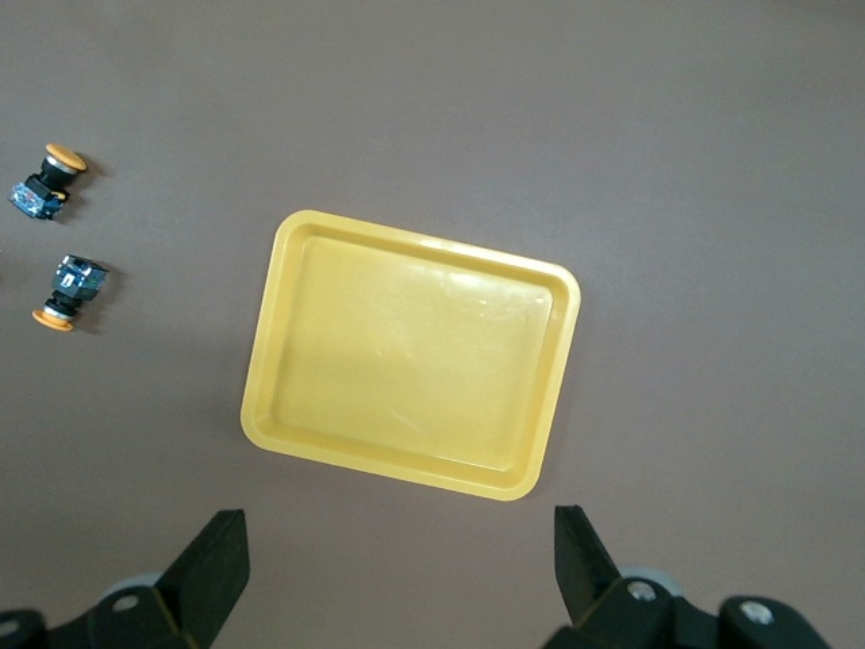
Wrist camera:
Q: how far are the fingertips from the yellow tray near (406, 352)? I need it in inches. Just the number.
16.6
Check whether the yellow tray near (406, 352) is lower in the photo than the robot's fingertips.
no
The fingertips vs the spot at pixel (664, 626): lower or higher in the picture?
higher
